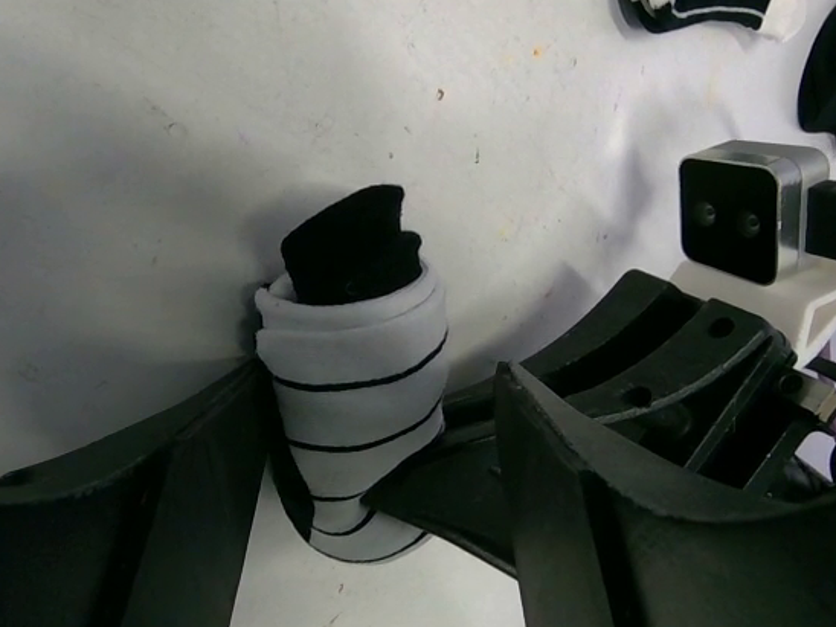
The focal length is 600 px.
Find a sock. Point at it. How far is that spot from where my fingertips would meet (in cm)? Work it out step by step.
Where the fingertips would meet: at (381, 371), depth ≈ 14.9 cm
Sock: at (357, 368), depth ≈ 13.4 cm
Ahead = object depth − fingertip depth = 13.4 − 14.9 = -1.5 cm
Right of the fingertips ≈ -0.5 cm
Down from the fingertips ≈ -0.2 cm
Straight-line distance = √(ahead² + right² + down²) = √((-1.5)² + (-0.5)² + (-0.2)²) = 1.6 cm
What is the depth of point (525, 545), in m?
0.112
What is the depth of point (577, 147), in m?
0.218
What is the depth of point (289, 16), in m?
0.126
